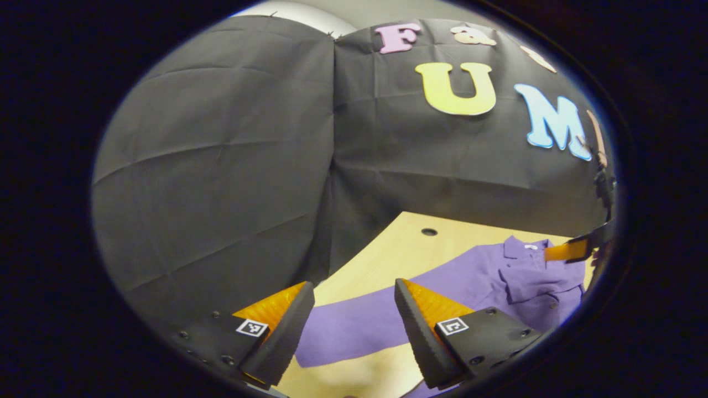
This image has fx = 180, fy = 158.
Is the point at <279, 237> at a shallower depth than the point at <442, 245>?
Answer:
no
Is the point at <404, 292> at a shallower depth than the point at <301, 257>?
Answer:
yes
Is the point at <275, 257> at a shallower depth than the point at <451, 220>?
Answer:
no
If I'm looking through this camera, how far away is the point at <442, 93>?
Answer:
55.7 cm
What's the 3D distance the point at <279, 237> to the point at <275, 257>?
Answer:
12.0 cm
